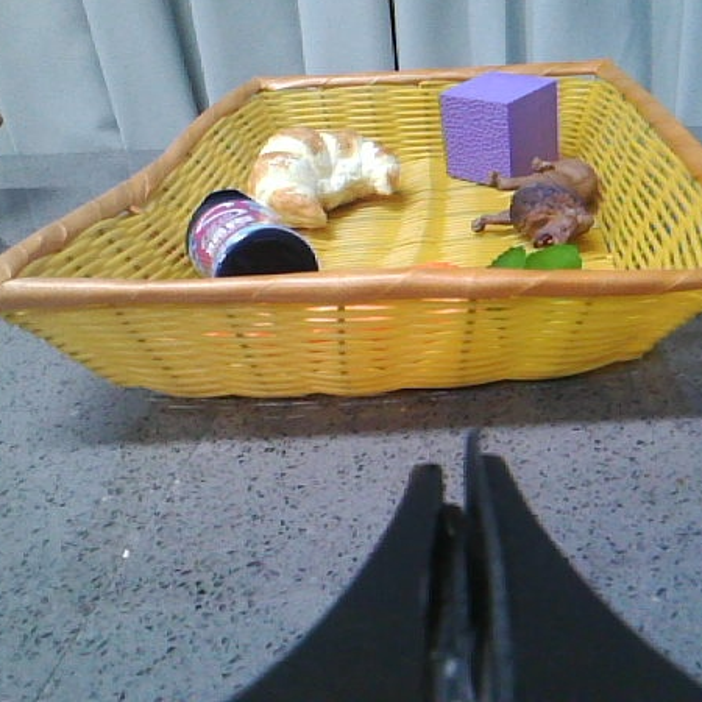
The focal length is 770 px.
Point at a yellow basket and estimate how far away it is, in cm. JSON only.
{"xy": [102, 281], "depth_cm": 25.7}
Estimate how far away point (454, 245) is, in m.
0.453
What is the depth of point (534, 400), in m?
0.305
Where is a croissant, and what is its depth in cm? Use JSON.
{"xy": [311, 170], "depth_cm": 48.4}
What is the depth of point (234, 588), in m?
0.224
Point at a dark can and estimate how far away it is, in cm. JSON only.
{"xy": [237, 237], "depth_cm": 34.0}
